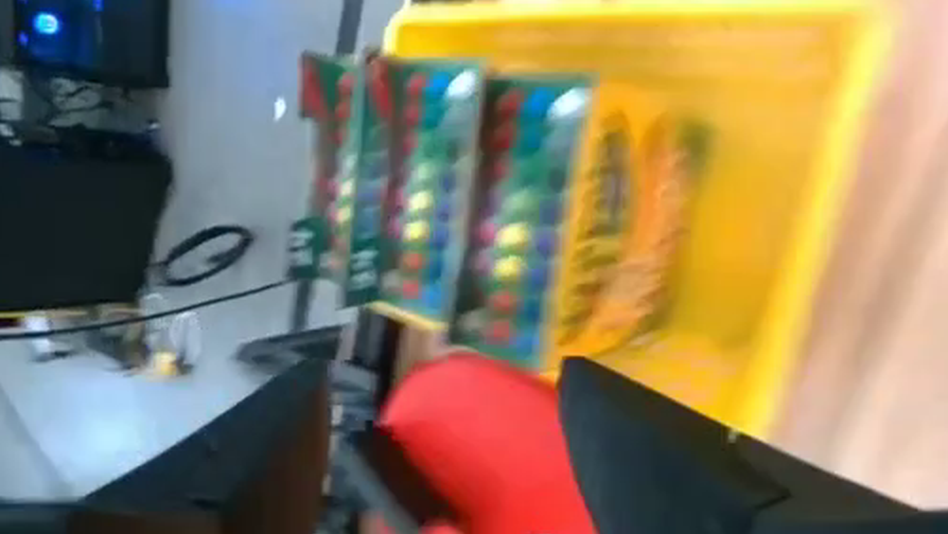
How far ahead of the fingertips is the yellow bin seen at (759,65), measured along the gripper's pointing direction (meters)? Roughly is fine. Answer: 0.11 meters.
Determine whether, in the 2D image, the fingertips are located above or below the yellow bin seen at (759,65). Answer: Below.
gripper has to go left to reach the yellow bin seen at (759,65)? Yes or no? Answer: No.
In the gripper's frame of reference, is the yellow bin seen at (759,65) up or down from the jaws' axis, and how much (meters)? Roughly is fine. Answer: Up 0.05 meters.
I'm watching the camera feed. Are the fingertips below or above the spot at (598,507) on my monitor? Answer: Above.
